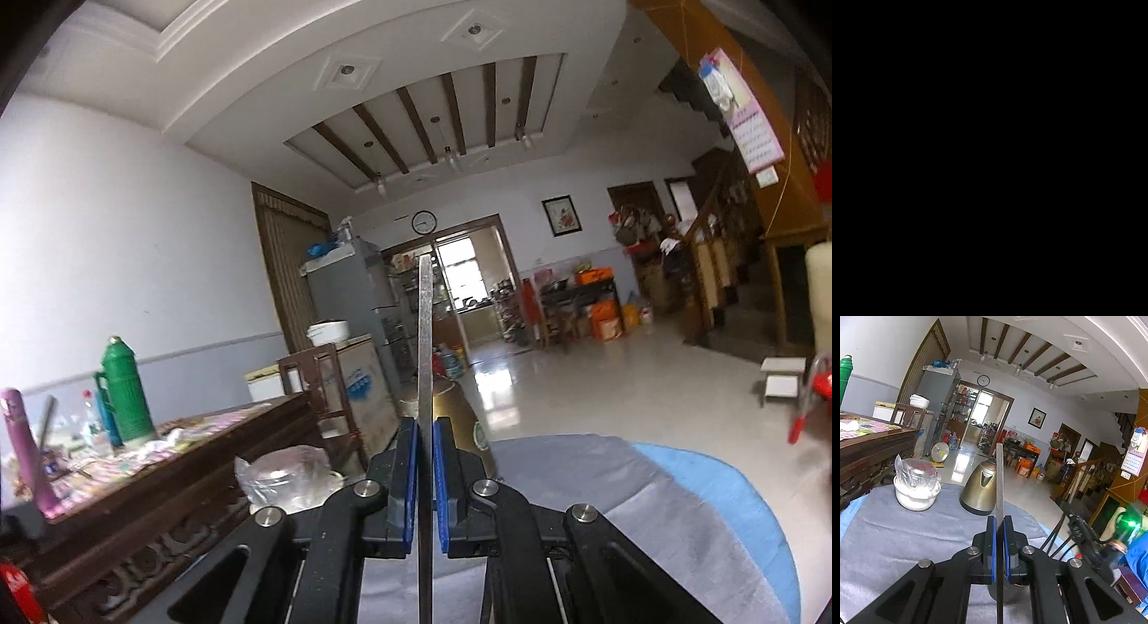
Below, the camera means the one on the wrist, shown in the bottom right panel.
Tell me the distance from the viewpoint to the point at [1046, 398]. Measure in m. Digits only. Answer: 4.31
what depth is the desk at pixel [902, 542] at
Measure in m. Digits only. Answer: 0.33
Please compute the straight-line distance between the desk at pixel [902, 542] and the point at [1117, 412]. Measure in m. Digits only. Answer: 5.38
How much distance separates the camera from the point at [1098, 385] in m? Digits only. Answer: 2.28
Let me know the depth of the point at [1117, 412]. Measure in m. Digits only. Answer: 3.33
